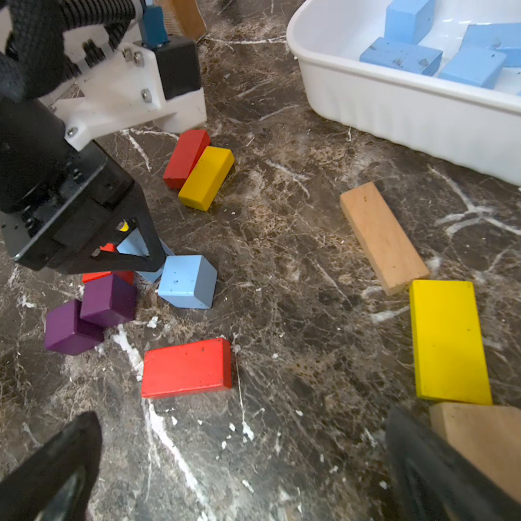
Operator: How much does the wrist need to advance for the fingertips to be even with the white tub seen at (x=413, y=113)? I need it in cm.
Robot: 15.1 cm
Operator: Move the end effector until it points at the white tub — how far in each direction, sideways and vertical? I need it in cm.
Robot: Right by 11.2 cm, up by 8.2 cm
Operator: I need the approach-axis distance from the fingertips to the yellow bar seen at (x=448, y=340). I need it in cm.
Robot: 5.9 cm
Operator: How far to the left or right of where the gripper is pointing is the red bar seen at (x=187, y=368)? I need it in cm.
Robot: Left by 3.8 cm
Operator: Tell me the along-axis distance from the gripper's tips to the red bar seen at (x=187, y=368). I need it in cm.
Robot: 8.1 cm
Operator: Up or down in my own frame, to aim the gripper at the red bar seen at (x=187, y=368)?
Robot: Down
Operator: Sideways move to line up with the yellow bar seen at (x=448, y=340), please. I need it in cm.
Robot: Right by 10.8 cm
